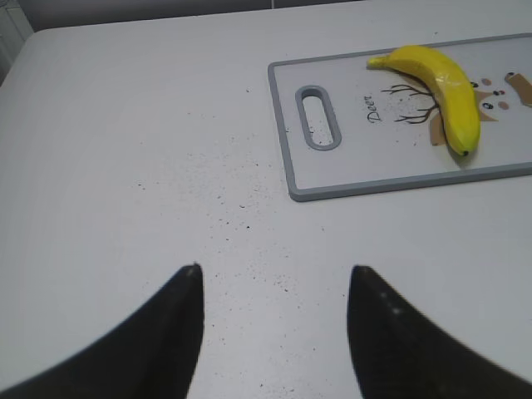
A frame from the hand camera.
fingertips to the glossy yellow plastic banana near (424, 62):
right: 18 centimeters, up: 4 centimeters, forward: 40 centimeters
the grey-rimmed white cutting board near (379, 153) left or right of hand:
right
the grey-rimmed white cutting board near (379, 153) ahead of fingertips along the gripper's pointing direction:
32 centimeters
